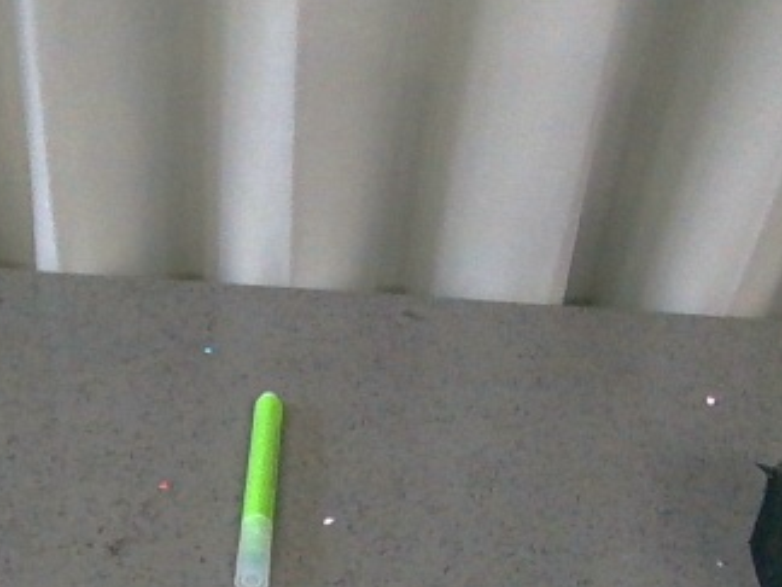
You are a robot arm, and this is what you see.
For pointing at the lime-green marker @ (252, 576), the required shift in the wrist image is down.
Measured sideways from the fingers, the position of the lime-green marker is 17 mm left.
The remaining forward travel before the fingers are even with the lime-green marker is 243 mm.
